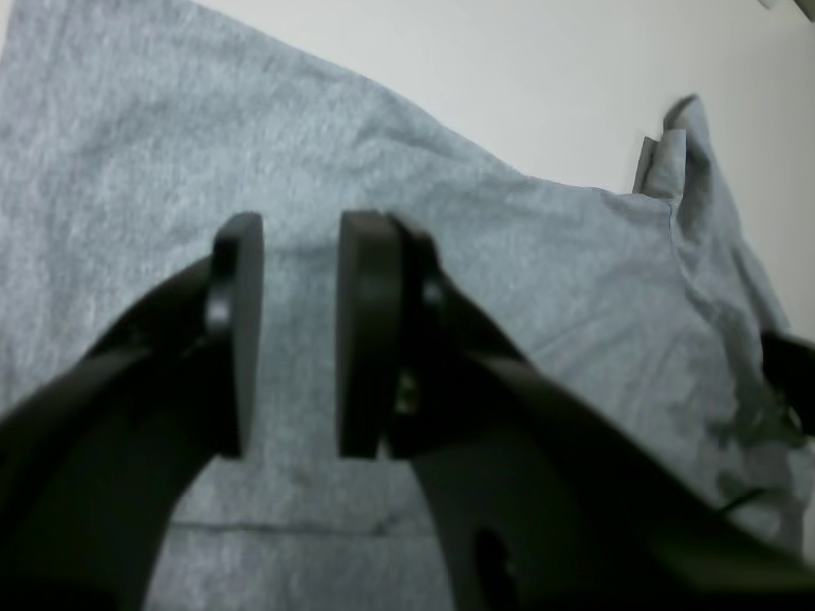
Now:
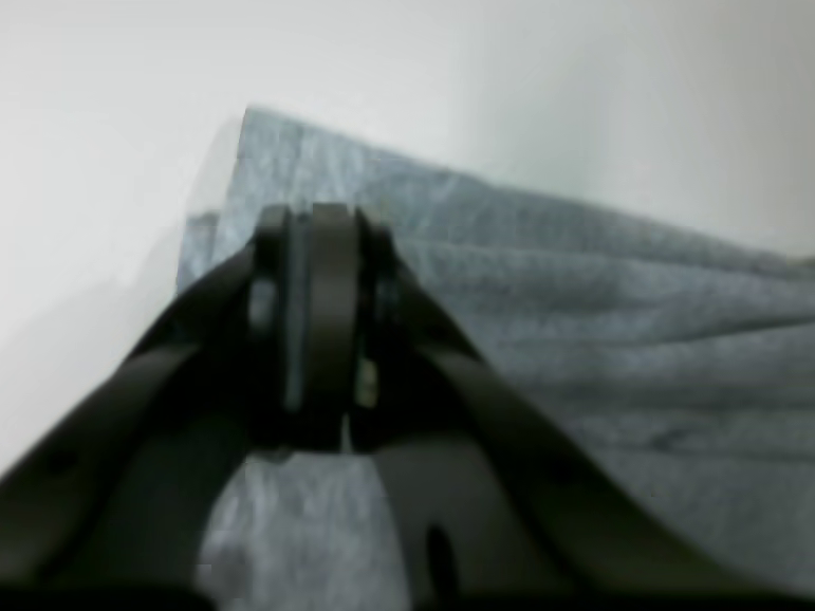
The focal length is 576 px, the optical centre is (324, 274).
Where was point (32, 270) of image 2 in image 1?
out of view
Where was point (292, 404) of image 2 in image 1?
moved
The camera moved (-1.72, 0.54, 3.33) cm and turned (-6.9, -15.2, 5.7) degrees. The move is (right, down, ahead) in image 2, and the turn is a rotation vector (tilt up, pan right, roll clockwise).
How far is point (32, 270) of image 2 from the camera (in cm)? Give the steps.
Match in image 1: out of view, so can't triangulate
Depth by eye ≈ 18.2 cm
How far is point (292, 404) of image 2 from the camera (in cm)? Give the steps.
Match in image 1: it moved, so can't triangulate
Depth by eye ≈ 10.0 cm
